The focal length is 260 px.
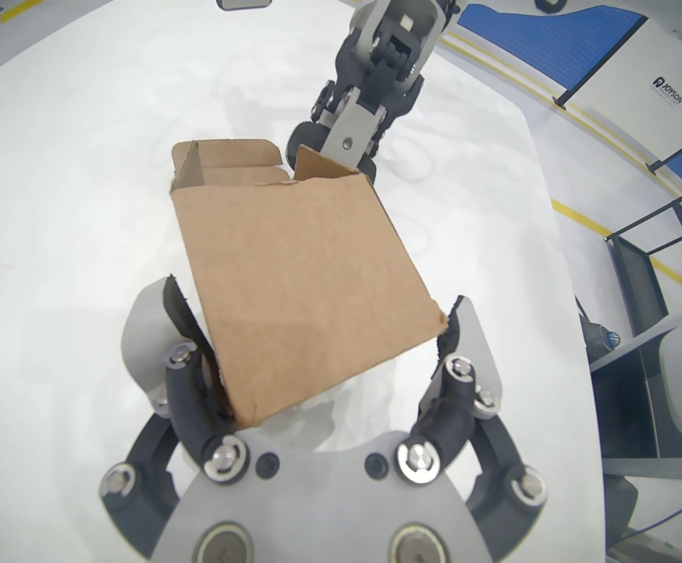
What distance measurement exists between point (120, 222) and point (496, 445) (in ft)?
0.693

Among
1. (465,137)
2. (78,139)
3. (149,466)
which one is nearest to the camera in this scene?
(149,466)

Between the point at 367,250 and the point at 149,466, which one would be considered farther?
the point at 367,250

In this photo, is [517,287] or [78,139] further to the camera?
[517,287]

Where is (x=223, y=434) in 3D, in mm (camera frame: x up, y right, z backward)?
(-39, -27, -66)

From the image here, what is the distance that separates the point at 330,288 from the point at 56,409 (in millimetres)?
138

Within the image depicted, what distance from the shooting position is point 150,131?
0.603 ft

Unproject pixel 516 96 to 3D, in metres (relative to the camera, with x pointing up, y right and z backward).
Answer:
(1.610, 1.620, -2.022)

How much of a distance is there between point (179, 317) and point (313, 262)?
0.051m

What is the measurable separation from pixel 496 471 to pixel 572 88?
3604mm

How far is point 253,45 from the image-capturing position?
0.267 m

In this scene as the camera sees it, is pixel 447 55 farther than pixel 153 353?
Yes

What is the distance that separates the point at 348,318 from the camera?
0.088 meters

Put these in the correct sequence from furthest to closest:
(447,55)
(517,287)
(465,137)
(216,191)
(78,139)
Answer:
(447,55) → (465,137) → (517,287) → (78,139) → (216,191)

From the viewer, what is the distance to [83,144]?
6.43 inches

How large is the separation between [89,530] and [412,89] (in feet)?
0.857

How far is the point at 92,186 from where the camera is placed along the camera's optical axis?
15.4cm

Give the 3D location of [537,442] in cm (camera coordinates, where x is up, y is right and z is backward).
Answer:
(-11.7, 15.8, -17.9)

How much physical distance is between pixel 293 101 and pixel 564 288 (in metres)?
0.351

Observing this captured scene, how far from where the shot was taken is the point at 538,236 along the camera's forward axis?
0.294 m

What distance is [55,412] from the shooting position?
10.5 cm

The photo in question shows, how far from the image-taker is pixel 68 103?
172mm

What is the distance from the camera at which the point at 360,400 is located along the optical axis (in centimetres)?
15.3
